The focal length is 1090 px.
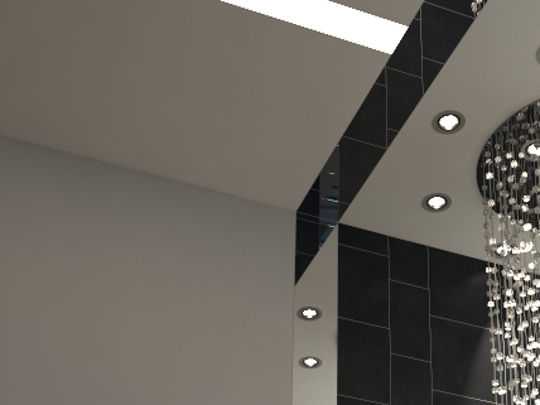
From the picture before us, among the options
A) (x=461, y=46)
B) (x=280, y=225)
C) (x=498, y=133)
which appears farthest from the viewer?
(x=280, y=225)

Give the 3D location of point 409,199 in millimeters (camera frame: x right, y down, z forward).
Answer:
(890, -8, 7266)

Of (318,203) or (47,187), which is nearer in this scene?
(47,187)

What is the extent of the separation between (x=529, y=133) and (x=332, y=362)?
1.75 metres

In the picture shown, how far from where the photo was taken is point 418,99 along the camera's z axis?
6584 millimetres

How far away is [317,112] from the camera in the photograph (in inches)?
263

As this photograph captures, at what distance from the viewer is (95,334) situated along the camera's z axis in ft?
20.7

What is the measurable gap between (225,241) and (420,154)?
1300 millimetres

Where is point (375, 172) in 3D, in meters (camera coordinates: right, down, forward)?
(0.65, -0.17, 7.07)

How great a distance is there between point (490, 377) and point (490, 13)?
2318 millimetres

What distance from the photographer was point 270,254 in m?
7.11

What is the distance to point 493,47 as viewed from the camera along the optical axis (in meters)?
6.28

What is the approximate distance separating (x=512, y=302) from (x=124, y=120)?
250 cm

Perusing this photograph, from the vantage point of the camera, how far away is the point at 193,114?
22.1ft

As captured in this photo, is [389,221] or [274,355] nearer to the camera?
[274,355]

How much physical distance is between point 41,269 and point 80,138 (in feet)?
2.91

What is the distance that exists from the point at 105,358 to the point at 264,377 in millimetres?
969

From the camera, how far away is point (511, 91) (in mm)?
6516

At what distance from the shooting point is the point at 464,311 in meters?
7.41

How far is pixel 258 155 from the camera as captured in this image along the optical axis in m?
6.99

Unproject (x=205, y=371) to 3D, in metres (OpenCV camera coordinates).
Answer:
(-0.39, 0.96, 6.43)

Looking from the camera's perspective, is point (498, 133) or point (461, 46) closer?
point (461, 46)

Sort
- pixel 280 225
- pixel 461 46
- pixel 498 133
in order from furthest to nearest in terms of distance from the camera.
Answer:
1. pixel 280 225
2. pixel 498 133
3. pixel 461 46
